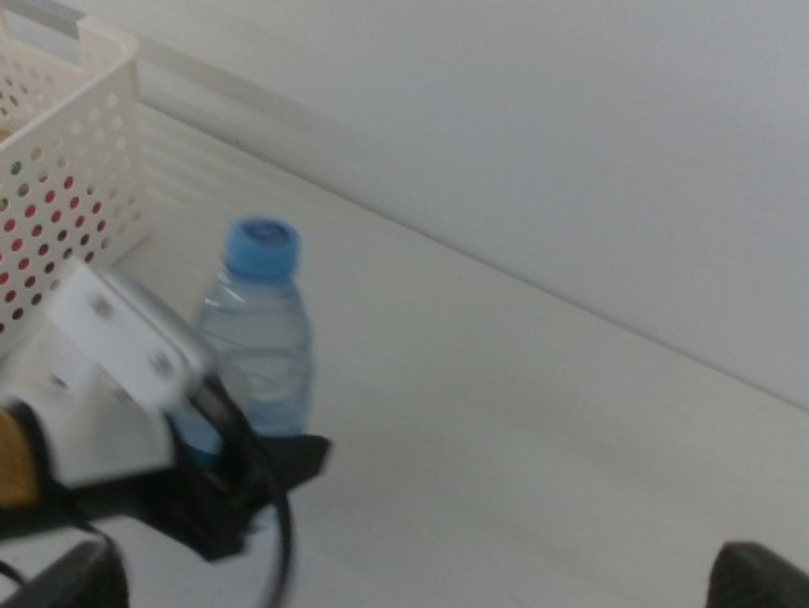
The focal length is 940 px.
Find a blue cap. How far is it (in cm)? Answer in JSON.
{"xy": [262, 241], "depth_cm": 37.8}
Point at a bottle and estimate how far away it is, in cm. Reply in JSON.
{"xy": [252, 322], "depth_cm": 40.5}
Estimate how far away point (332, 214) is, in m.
0.679
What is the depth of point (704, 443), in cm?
57.4
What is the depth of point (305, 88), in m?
0.660
